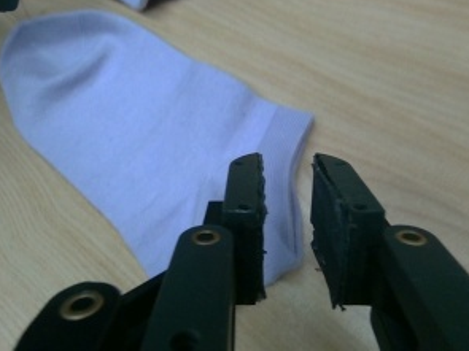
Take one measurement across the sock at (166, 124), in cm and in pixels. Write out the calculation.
Physical size ≈ 8.6 cm
Edge pixels: (114, 226), (199, 63)
Apparent size = √((199 - 114)² + (226 - 63)²) = 184 px
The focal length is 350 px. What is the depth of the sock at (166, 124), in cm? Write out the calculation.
Distance from the camera = focal length × physical size / apparent size = 350 × 8.6 / 184 = 16.4 cm
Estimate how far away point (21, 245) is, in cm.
14.3
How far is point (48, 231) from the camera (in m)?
0.144
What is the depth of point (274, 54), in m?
0.172
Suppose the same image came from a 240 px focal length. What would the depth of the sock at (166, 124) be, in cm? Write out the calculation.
Distance from the camera = focal length × physical size / apparent size = 240 × 8.6 / 184 = 11.2 cm
